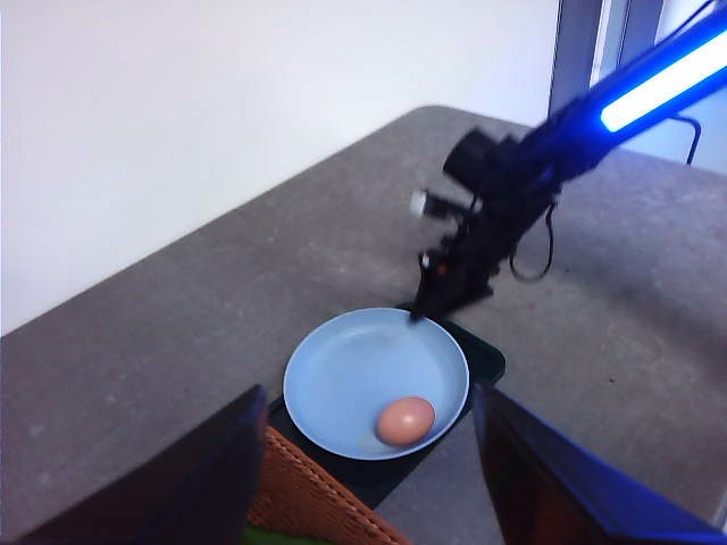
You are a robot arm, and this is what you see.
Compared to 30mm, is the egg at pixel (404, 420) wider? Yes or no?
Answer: Yes
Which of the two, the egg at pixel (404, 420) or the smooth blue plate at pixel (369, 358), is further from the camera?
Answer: The smooth blue plate lies farther out.
